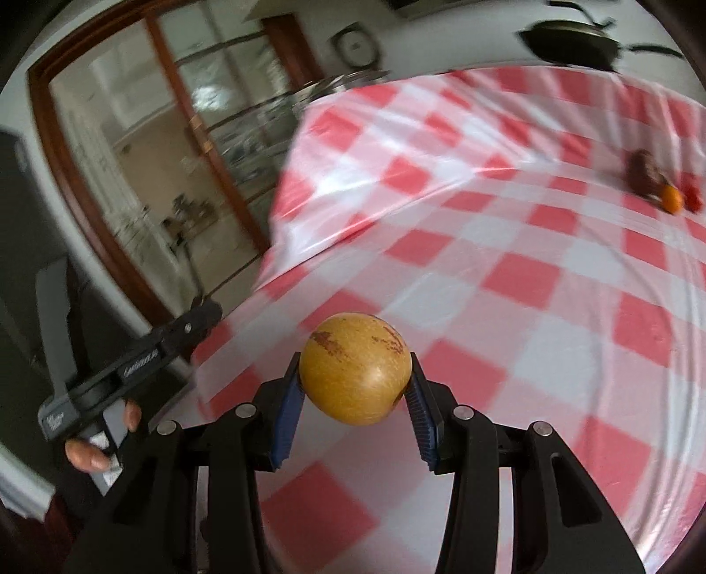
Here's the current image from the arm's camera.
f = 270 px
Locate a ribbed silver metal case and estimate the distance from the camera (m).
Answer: Can't see any ribbed silver metal case
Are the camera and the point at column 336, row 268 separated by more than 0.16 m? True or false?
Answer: True
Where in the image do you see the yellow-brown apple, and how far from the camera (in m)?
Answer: column 355, row 369, 0.092 m
